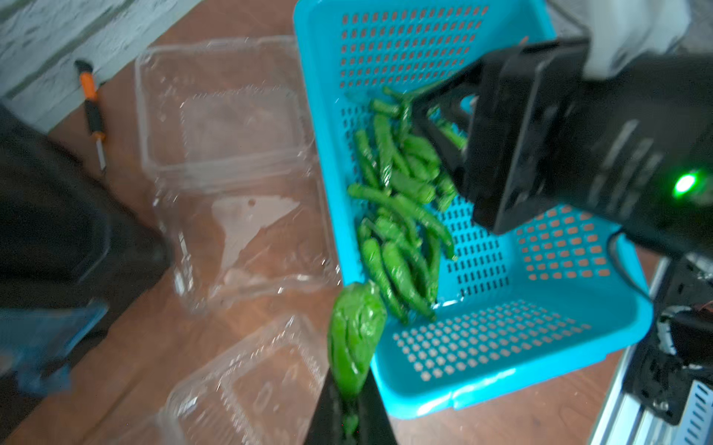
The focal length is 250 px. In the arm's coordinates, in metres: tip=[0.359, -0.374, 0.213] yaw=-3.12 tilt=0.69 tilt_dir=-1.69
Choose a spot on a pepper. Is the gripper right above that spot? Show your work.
Pepper: pixel (397, 267)
Where the gripper would land: (333, 311)
Gap right in the picture ≈ 0.064 m
Gap up in the picture ≈ 0.044 m
Picture right, in the arm's axes = (cos(yaw), sin(yaw)) = (cos(-3.12), sin(-3.12)) = (-1.000, -0.022)
Picture up, in the arm's axes = (-sin(yaw), cos(yaw)) = (0.022, -1.000)
Move = gap right × picture right + gap up × picture up = 0.064 × (-1.000, -0.022) + 0.044 × (0.022, -1.000) = (-0.063, -0.045) m
Target = tip + move = (0.359, -0.374) + (-0.063, -0.045) = (0.296, -0.419) m
Distance to move = √((-0.063)² + (-0.045)²) = 0.077 m
Lined up (within 0.02 m)? 0.077 ≥ 0.02, so no
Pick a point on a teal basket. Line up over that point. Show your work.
Teal basket: pixel (538, 308)
Where the gripper would land: (333, 311)
Gap right in the picture ≈ 0.215 m
Gap up in the picture ≈ 0.004 m
Picture right, in the arm's axes = (cos(yaw), sin(yaw)) = (cos(-3.12), sin(-3.12)) = (-1.000, -0.022)
Picture up, in the arm's axes = (-sin(yaw), cos(yaw)) = (0.022, -1.000)
Move = gap right × picture right + gap up × picture up = 0.215 × (-1.000, -0.022) + 0.004 × (0.022, -1.000) = (-0.215, -0.009) m
Target = tip + move = (0.359, -0.374) + (-0.215, -0.009) = (0.144, -0.383) m
Distance to move = √((-0.215)² + (-0.009)²) = 0.215 m
Already lined up (within 0.02 m)? 0.215 ≥ 0.02, so no
